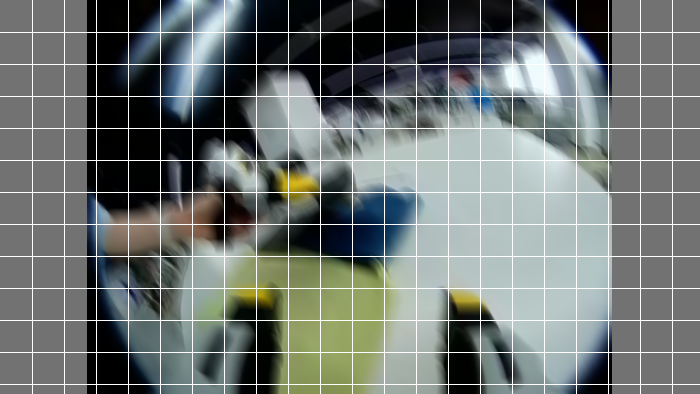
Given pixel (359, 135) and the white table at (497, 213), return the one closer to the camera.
white table at (497, 213)
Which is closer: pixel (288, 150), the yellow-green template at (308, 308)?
yellow-green template at (308, 308)
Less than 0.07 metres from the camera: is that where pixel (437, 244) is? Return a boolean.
False
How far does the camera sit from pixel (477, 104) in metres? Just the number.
1.46
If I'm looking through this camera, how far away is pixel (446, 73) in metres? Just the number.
3.79
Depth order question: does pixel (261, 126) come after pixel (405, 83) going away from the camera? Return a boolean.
False
